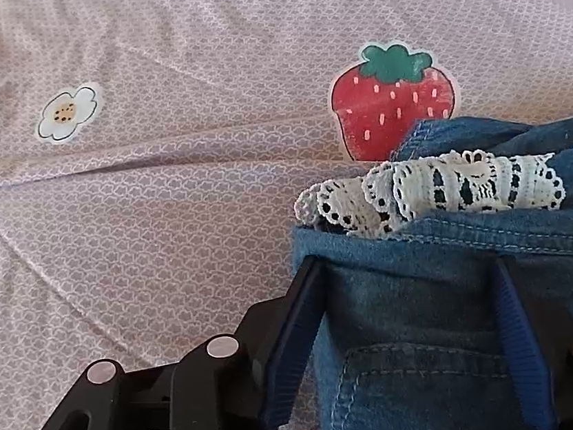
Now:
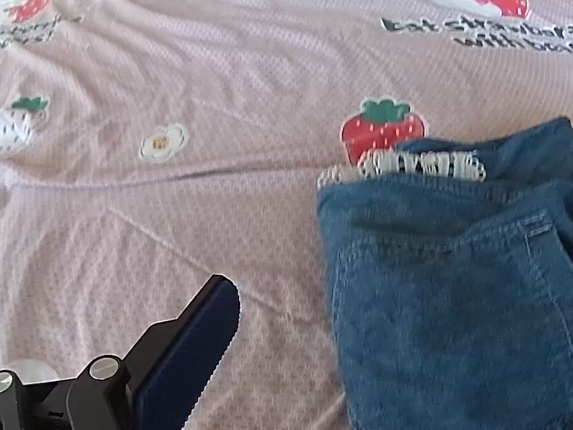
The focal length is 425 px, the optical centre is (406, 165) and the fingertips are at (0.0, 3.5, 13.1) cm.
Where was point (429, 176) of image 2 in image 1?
[483, 208]
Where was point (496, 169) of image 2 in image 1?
out of view
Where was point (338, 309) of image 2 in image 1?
out of view
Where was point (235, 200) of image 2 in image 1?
[163, 214]
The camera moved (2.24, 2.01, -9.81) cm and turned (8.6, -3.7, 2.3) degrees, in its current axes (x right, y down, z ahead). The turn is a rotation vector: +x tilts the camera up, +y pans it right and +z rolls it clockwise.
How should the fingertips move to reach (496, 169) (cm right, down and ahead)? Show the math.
In image 1: out of view, so can't triangulate
Estimated depth ≈ 23.8 cm
Right of the camera = (x - centre x) × depth / focal length = (496 - 406) × 23.8 / 425 = 5.0 cm
Down from the camera = (y - centre y) × depth / focal length = (169 - 165) × 23.8 / 425 = 0.2 cm
Offset = (right, down, depth) - fingertips = (5.0, 0.2, 23.8) - (0.0, 3.5, 13.1) = (5.0, -3.3, 10.7) cm
Between the fingers? no
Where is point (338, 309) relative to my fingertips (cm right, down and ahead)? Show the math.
In image 1: out of view, so can't triangulate
Estimated depth ≈ 17.1 cm
Right of the camera ≈ -2.9 cm
Down from the camera ≈ 6.1 cm
Offset = (right, down, depth) - fingertips = (-2.9, 6.1, 17.1) - (0.0, 3.5, 13.1) = (-2.9, 2.6, 4.0) cm
Between the fingers? no
